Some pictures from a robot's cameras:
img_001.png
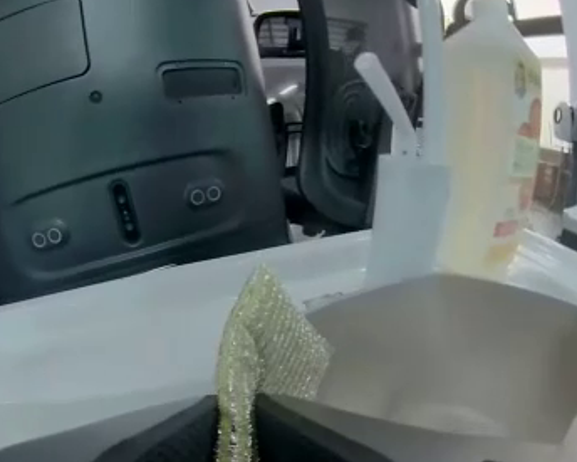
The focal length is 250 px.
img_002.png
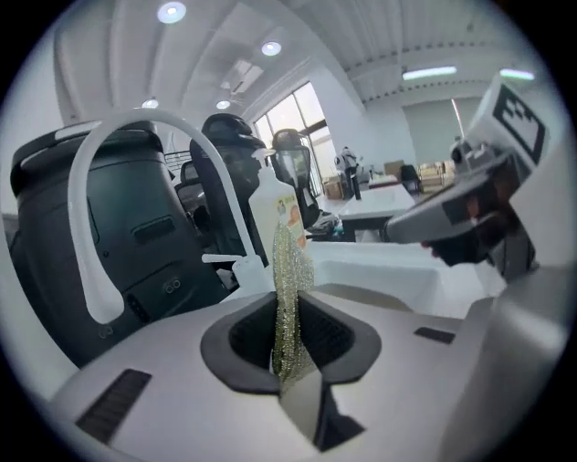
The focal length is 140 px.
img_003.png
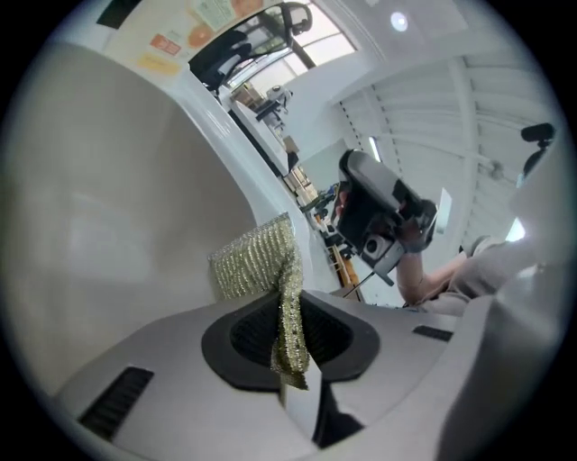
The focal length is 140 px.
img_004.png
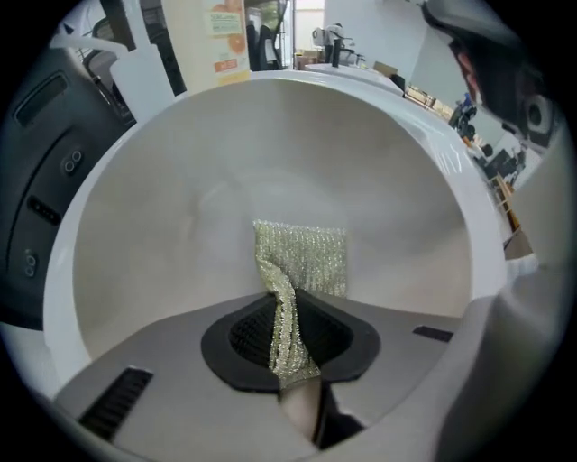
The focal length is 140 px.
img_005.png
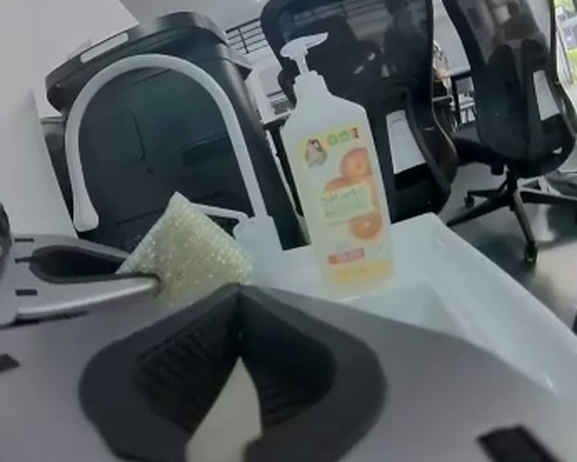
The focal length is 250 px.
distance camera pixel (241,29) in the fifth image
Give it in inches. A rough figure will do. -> Around 172 inches
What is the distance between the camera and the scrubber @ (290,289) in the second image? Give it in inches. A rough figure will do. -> Around 4 inches
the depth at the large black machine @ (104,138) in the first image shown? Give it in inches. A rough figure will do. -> Around 10 inches
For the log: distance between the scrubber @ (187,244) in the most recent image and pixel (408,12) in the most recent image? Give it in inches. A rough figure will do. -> Around 31 inches
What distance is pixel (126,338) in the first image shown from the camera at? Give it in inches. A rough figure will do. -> Around 6 inches
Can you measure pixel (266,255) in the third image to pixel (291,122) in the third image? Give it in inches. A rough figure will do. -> Around 186 inches
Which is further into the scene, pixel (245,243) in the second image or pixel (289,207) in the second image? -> Pixel (289,207) in the second image
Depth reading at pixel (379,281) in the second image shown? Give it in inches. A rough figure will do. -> Around 11 inches
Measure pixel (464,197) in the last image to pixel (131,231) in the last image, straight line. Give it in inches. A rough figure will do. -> Around 65 inches
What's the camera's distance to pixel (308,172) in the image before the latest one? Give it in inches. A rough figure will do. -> Around 6 inches
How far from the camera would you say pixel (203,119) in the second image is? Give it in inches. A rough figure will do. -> Around 153 inches
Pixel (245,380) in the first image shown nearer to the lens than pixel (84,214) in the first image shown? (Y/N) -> Y
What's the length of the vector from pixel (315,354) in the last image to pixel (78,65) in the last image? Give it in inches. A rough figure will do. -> Around 26 inches
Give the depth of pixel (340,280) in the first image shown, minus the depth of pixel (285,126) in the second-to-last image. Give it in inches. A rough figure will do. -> 3 inches
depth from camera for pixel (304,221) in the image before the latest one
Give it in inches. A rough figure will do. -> Around 6 inches
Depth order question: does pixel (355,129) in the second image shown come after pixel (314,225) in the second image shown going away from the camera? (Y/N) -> Y
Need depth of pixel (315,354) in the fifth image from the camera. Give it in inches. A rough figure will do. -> Around 3 inches
